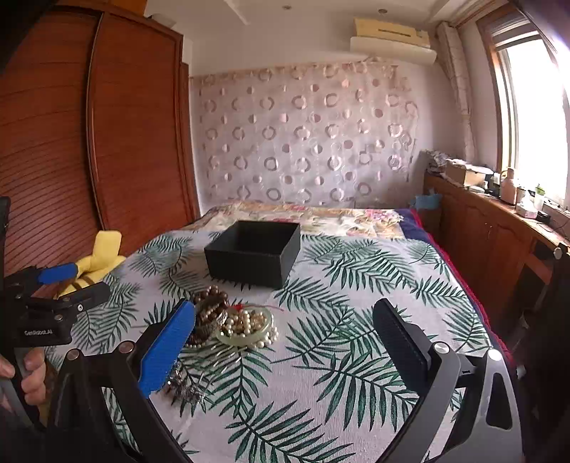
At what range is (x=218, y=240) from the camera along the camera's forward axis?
1.200ft

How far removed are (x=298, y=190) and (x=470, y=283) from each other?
180.0cm

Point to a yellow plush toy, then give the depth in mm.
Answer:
(96, 259), 509 mm

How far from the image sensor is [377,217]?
1.351 m

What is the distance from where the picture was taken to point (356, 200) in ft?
7.023

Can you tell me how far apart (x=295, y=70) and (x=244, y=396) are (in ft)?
7.799

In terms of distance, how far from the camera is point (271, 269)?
308 mm

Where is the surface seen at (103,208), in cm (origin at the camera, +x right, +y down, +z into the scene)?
(-81.0, -14.2, 73.2)

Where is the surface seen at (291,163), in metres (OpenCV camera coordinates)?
(0.071, -0.770, 2.107)

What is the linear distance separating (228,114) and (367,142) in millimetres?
1450

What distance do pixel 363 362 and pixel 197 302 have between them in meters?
0.221

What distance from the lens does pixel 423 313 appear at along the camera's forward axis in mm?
240

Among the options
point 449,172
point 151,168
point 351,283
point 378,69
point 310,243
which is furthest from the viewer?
point 378,69

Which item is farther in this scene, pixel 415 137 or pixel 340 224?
pixel 415 137

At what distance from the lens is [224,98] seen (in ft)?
6.262

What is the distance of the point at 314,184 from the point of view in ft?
7.080

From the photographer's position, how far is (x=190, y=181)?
1.408m

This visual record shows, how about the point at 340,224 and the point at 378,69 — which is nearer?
the point at 340,224

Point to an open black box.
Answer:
[255, 253]
